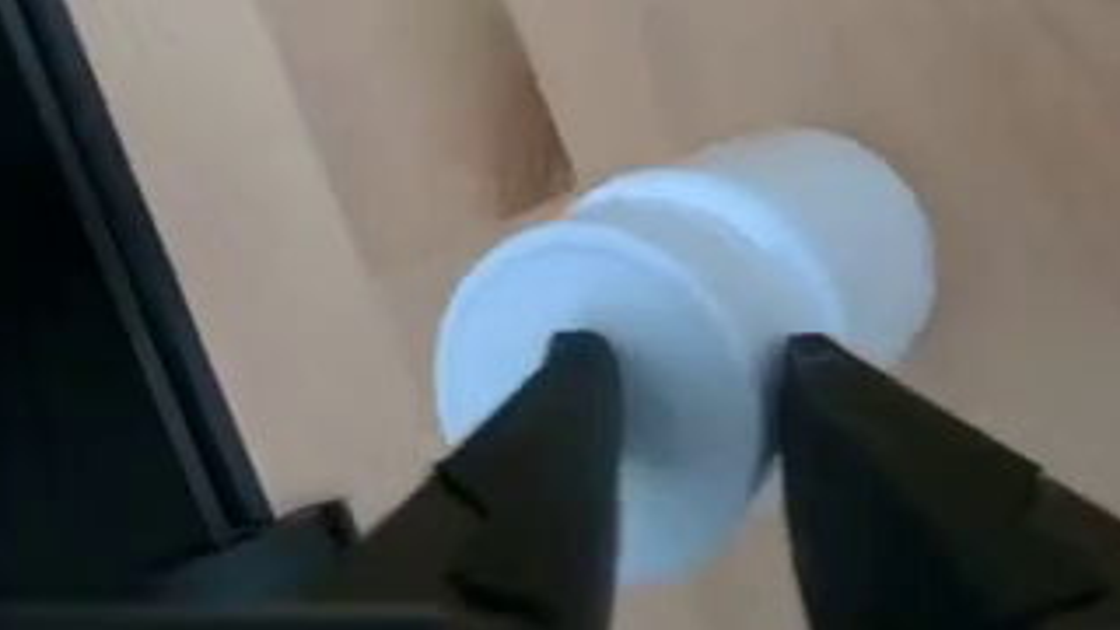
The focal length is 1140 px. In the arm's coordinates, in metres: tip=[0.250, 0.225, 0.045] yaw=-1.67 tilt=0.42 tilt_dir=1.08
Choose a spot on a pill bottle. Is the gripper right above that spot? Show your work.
Pill bottle: at (691, 337)
Going straight down, the gripper lands at: (692, 376)
Gap right in the picture ≈ 0.002 m
Gap up in the picture ≈ 0.008 m
Picture right, in the arm's axes = (cos(yaw), sin(yaw)) = (cos(-1.67), sin(-1.67)) = (-0.099, -0.995)
Picture up, in the arm's axes = (-sin(yaw), cos(yaw)) = (0.995, -0.099)
Move = gap right × picture right + gap up × picture up = 0.002 × (-0.099, -0.995) + 0.008 × (0.995, -0.099) = (0.008, -0.003) m
Target = tip + move = (0.250, 0.225) + (0.008, -0.003) = (0.258, 0.222) m
Length of the move = √(0.008² + (-0.003)²) = 0.009 m
Lined up (within 0.02 m)? 0.009 < 0.02, so yes
